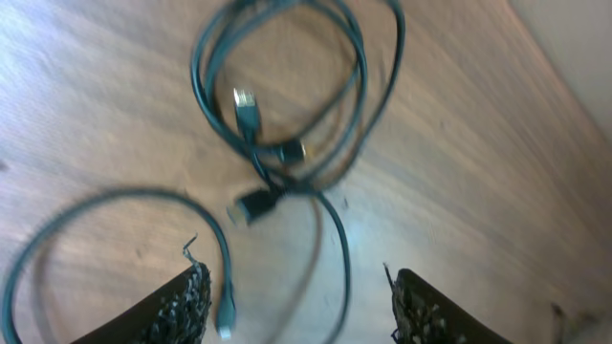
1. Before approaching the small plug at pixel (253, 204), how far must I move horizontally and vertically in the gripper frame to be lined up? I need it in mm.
42 millimetres left and 59 millimetres down
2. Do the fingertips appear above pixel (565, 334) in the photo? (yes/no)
yes
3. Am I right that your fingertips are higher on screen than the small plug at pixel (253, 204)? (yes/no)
no
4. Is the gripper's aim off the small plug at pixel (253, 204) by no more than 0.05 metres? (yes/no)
no
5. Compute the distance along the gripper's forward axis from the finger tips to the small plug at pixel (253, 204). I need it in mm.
approximately 140 millimetres
